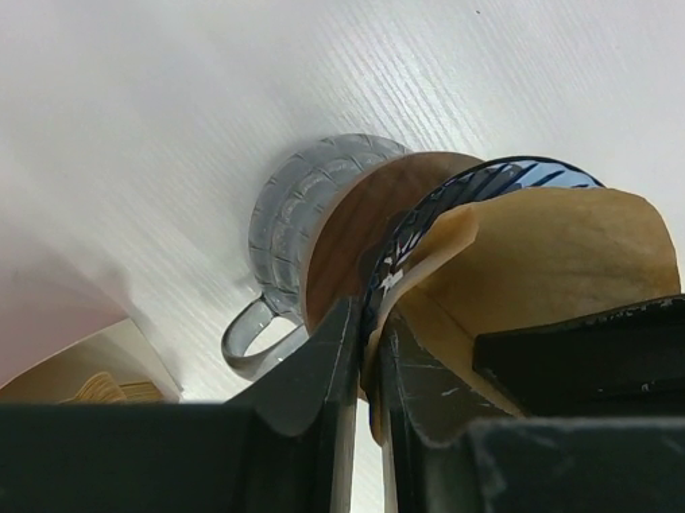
How far to the left or right of where the gripper is pointing is the tan coffee filter at column 540, row 255? Answer in a sentence. The left/right gap between the gripper fingers and the tan coffee filter at column 540, row 255 measures 5.4 centimeters right.
